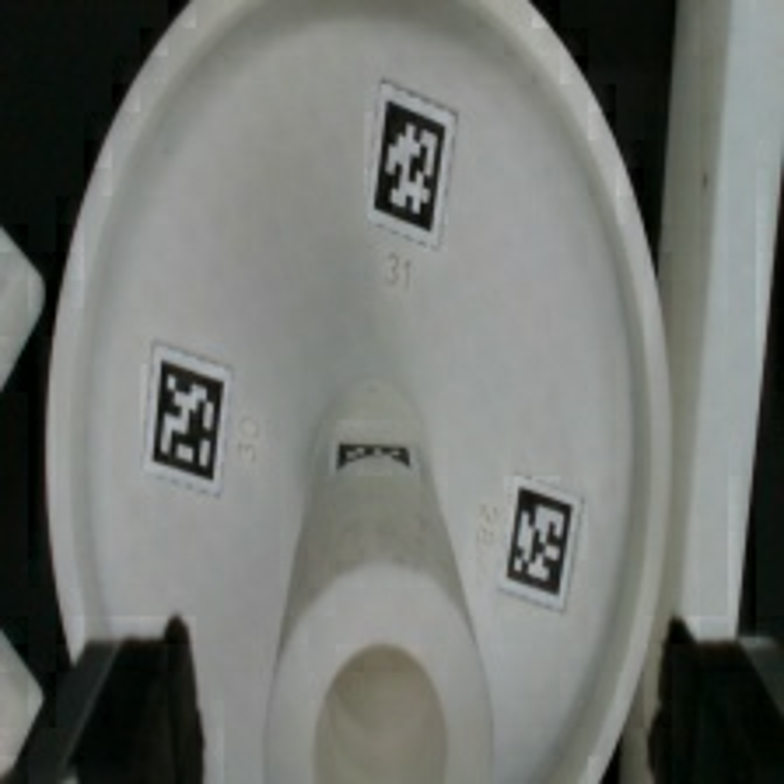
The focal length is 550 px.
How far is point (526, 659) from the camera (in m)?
0.21
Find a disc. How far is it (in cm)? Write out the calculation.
Pixel: (351, 281)
Edge pixels: (50, 391), (663, 391)
Apparent span = 663 - 50 = 613 px
Real span ~ 19.4 cm
Depth = focal length * real span / apparent span = 550 * 19.4 / 613 = 17.4 cm
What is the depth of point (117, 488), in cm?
18.5
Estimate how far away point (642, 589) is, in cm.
19.2
